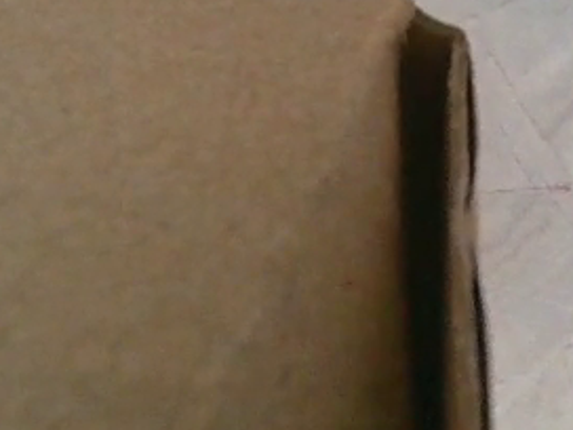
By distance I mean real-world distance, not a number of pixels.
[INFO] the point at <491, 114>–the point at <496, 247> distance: 4.0cm
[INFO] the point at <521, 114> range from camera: 23.7cm
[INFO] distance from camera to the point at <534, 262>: 24.4cm
